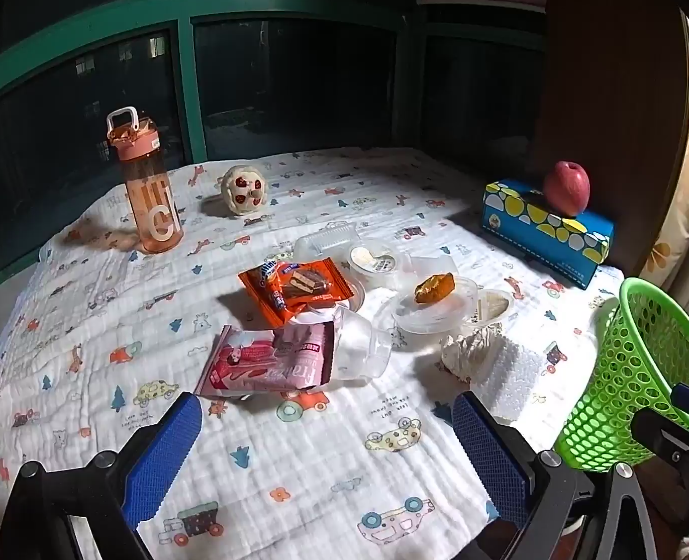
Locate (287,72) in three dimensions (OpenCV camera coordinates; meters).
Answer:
(-0.127, -0.508, 0.620)

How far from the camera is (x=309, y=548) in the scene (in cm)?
14.9

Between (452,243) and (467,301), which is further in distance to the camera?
(452,243)

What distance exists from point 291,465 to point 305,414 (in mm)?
48

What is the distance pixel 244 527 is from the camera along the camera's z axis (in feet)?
0.517

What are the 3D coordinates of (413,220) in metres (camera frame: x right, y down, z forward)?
(0.120, -0.104, 0.522)

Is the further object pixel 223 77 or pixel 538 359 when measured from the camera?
pixel 223 77

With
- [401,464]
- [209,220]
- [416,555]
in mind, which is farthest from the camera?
[209,220]

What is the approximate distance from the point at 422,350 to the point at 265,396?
15.8cm

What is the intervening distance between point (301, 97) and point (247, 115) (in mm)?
149

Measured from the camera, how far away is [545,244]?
413mm

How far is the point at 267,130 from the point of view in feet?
2.239

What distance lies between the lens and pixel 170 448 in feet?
0.243

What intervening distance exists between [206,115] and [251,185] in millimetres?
270

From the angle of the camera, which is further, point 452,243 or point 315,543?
point 452,243

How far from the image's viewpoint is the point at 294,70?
62.7cm

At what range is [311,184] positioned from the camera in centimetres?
64.0

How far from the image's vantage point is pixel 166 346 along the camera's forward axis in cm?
28.8

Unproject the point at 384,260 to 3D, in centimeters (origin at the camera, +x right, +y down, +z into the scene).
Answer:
(5.0, -2.4, 38.0)

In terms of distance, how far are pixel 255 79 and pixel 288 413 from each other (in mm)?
696

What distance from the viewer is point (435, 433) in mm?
224

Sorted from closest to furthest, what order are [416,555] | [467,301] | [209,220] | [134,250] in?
[416,555]
[467,301]
[134,250]
[209,220]

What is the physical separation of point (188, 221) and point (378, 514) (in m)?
0.536
